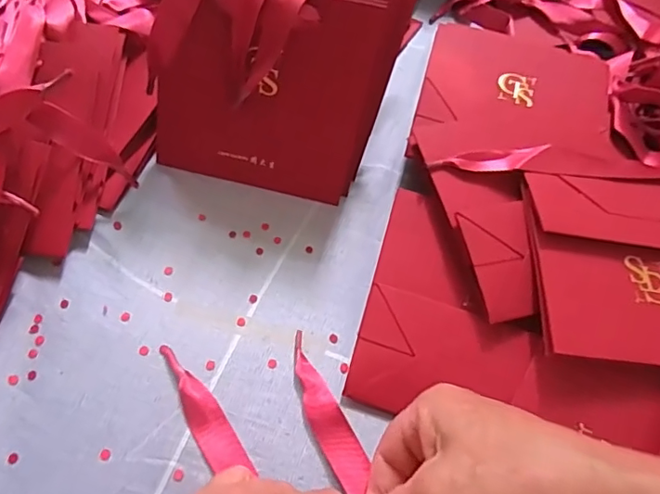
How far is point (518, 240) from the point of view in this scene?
330 mm

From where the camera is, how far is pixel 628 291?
32.3 centimetres

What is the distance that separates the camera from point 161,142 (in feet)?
1.202

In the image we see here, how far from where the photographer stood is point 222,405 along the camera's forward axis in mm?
297

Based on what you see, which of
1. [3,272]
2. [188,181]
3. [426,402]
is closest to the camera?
[426,402]

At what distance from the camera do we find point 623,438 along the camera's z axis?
11.69 inches

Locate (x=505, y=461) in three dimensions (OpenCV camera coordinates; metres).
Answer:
(0.067, 0.083, 0.213)

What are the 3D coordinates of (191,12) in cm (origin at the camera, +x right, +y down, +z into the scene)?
(-8.5, -14.4, 30.3)

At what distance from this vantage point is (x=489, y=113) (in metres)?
0.387

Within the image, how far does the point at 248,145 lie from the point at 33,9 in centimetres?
17.0

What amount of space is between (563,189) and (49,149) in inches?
12.71

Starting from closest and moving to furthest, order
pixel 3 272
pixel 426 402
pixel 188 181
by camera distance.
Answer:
pixel 426 402 < pixel 3 272 < pixel 188 181

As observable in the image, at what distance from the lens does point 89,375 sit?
295 millimetres

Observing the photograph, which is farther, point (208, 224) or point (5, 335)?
point (208, 224)

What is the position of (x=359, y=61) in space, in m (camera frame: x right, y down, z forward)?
(0.018, -0.117, 0.322)

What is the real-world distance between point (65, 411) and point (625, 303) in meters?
0.327

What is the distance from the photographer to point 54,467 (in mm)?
271

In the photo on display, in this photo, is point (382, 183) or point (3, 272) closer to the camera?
point (3, 272)

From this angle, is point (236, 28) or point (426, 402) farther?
point (236, 28)

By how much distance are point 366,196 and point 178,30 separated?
172mm

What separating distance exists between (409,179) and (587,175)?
4.60 inches

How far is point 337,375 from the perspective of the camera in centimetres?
31.4

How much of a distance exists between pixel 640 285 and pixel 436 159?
141 mm
